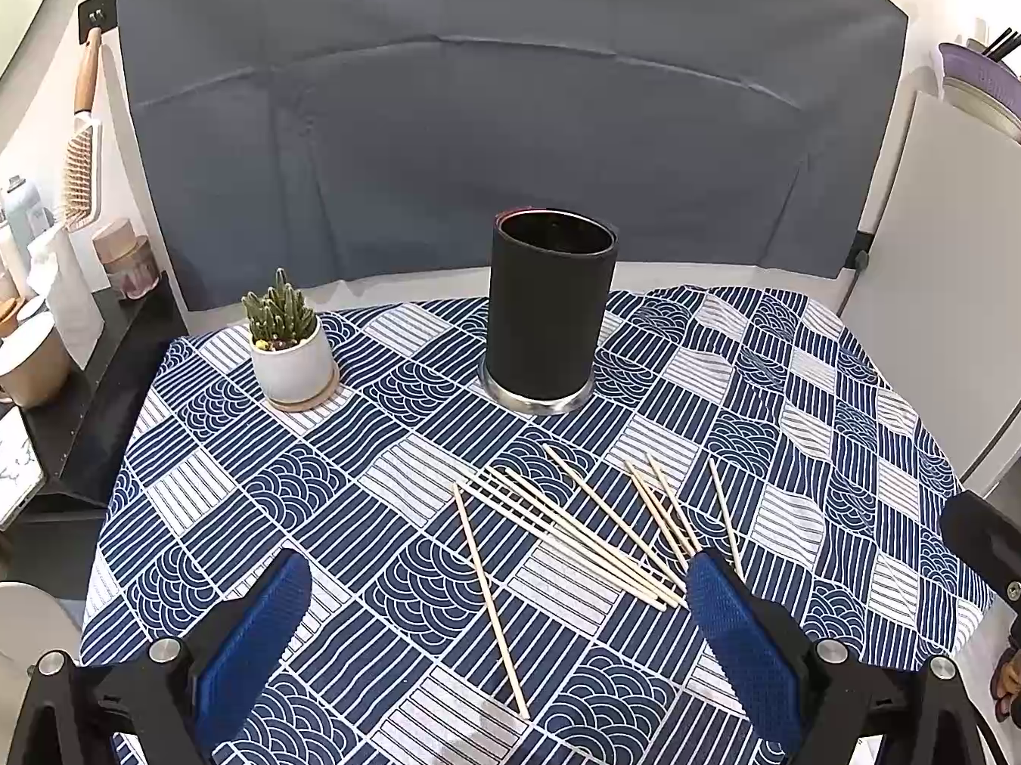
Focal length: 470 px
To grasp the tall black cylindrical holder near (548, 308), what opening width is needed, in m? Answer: Approximately 0.099 m.
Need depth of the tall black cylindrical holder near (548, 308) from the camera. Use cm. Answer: The tall black cylindrical holder near (548, 308) sits about 36.3 cm away.
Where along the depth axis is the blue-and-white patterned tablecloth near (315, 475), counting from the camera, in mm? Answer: Depth: 372 mm.
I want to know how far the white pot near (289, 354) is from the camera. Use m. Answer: The camera is 0.373 m from the white pot near (289, 354).
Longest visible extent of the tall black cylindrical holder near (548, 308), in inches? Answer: It's about 7.7 in long.
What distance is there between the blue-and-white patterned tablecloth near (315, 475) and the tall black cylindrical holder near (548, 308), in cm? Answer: approx 23.7 cm
